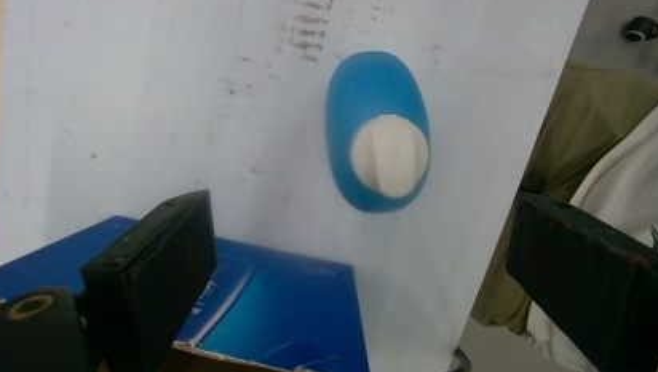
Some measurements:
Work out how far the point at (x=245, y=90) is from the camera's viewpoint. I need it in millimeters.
323
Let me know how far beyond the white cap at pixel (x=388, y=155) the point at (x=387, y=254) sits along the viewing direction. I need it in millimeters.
223
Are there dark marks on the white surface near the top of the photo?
Yes, there are.
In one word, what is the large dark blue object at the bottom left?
Box
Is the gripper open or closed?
The gripper is open.
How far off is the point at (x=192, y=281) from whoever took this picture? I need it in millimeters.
85
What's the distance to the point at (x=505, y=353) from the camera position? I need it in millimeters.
1114
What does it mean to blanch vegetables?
Boil them briefly, then cool them quickly.
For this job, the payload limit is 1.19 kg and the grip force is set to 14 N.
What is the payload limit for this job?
1.19 kg
